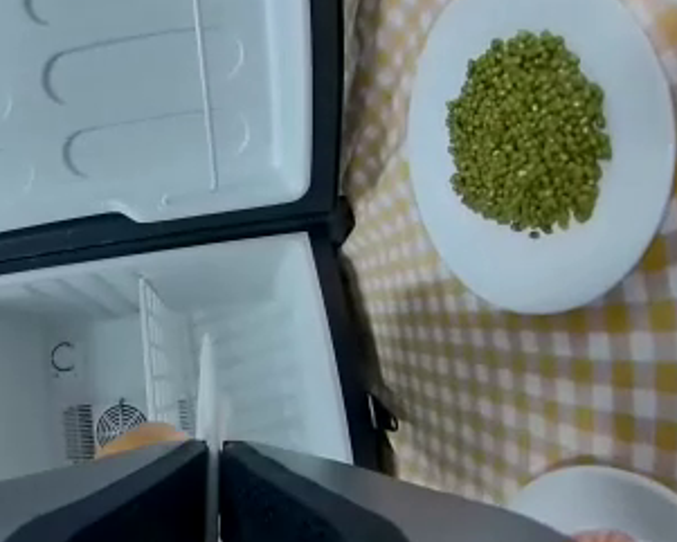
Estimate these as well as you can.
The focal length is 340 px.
From the camera's point of view, which is nearer: the spot at 493,160 or the spot at 347,190? Use a full sentence. The nearer to the camera, of the spot at 493,160 and the spot at 347,190, is the spot at 493,160.
Range to the spot at 334,113 in meters? A rough figure will do. Use a full sentence. The distance from the camera to the spot at 334,113 is 0.24m.
Can you estimate how far the spot at 122,201 is from the spot at 347,190 in meters? A rough figure will do. Use a full sentence. As the crow flies, the spot at 347,190 to the spot at 122,201 is 0.21m.
